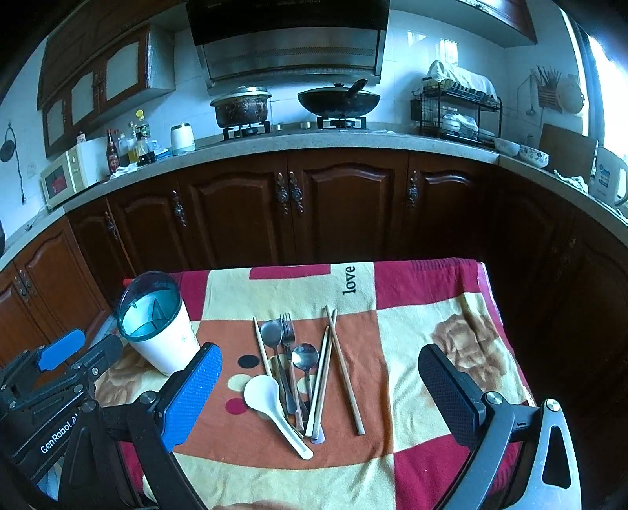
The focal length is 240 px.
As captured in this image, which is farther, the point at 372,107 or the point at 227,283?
the point at 372,107

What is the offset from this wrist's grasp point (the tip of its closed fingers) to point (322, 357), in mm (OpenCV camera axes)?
(9, 86, 235)

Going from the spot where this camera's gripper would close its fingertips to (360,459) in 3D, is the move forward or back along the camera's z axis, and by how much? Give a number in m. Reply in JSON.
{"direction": "forward", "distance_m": 0.103}

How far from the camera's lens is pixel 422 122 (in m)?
1.01

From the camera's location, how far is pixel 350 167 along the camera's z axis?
715 mm

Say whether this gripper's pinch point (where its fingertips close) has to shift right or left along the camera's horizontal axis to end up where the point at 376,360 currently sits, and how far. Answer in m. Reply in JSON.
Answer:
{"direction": "right", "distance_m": 0.093}

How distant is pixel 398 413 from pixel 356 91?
83.4cm

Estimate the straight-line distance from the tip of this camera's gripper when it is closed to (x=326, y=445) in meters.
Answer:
0.21

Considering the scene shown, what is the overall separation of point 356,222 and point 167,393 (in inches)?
32.33

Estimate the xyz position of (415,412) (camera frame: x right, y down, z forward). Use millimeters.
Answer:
(136, 183, 277)

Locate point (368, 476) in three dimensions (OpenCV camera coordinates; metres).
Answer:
(0.062, 0.235, 0.213)

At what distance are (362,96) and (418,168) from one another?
0.34 meters

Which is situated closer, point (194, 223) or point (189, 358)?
point (189, 358)

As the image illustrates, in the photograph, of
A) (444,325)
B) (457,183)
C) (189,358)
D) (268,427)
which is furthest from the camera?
(457,183)

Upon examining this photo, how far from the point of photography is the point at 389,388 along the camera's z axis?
31.1 cm

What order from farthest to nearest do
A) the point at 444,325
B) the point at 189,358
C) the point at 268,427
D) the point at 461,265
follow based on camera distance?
the point at 461,265 → the point at 444,325 → the point at 189,358 → the point at 268,427

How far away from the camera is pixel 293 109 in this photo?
3.337 feet

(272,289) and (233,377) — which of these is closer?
(233,377)

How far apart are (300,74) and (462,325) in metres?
1.26

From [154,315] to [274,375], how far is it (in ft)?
0.74

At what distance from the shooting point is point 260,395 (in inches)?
12.33

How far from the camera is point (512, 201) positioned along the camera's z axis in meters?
0.62

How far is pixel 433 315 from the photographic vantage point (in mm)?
415

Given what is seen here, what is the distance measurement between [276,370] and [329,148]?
2.097 ft

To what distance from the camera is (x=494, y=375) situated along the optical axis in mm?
290

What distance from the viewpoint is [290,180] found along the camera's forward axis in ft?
2.42

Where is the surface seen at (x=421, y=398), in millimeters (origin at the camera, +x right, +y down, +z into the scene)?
(149, 170, 291)
